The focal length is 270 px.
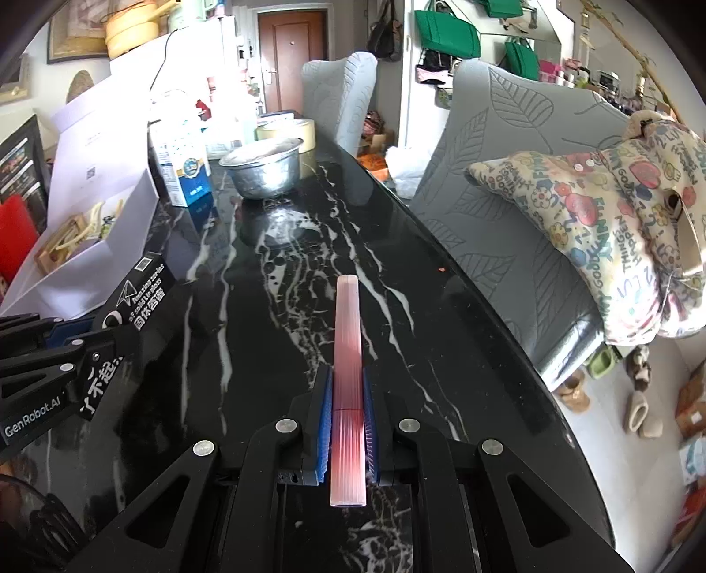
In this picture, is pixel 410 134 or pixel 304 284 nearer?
pixel 304 284

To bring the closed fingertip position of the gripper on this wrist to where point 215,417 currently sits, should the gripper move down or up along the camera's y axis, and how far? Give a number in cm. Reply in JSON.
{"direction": "down", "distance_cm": 2.7}

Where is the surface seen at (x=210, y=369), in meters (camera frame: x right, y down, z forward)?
(-0.083, 0.042, 0.146)

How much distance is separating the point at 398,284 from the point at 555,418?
0.144 meters

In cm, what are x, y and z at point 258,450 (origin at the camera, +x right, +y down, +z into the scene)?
(-2.4, 4.0, 6.2)

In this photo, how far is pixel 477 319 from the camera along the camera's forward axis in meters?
0.171

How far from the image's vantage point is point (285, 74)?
262.0 centimetres

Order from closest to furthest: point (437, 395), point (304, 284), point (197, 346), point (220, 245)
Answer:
point (437, 395) → point (197, 346) → point (304, 284) → point (220, 245)

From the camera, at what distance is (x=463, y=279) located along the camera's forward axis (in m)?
0.197

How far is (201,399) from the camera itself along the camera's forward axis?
0.133m

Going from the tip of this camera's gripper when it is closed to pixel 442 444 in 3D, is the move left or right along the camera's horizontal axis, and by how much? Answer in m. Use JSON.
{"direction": "right", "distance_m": 0.025}

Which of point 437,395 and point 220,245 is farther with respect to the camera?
point 220,245

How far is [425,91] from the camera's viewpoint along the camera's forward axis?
1.416 meters

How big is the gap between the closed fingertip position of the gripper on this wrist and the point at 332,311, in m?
0.056

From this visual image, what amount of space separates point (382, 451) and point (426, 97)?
2.100 metres

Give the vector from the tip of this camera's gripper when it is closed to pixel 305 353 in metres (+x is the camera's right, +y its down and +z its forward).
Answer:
(-0.026, -0.006, 0.026)

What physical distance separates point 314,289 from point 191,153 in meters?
0.255

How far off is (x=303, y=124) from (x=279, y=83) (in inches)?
141.72

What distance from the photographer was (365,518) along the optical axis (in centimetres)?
9.4

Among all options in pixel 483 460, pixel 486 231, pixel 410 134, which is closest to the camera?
pixel 483 460

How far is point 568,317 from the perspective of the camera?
0.229 m

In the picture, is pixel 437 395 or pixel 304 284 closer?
pixel 437 395

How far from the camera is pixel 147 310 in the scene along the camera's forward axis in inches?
5.52

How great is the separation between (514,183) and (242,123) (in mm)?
413

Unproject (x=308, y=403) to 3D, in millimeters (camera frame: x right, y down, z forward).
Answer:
(-13, 35, 88)

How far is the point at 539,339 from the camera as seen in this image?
0.261 metres

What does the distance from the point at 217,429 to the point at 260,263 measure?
0.133 meters
